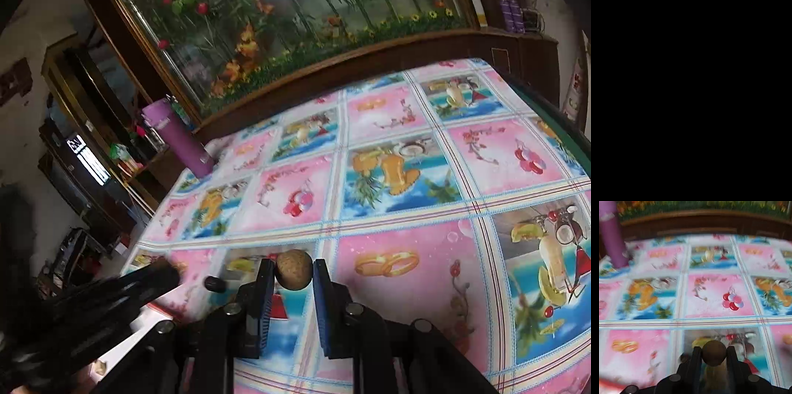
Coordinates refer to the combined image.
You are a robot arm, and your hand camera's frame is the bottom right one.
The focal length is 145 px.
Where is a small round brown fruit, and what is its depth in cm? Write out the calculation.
Pixel: (714, 353)
Opposite edges: (701, 353), (725, 353)
Apparent size = 725 − 701 = 24 px
Real size ≈ 1.9 cm
Distance = focal length × real size ÷ apparent size = 145 × 1.9 ÷ 24 = 11.5 cm
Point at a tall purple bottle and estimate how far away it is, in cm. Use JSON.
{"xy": [611, 233], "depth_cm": 26.3}
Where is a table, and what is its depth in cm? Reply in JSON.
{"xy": [719, 301], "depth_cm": 27.0}
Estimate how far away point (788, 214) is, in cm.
96.4
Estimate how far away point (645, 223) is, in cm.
87.3
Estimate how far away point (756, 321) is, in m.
0.243
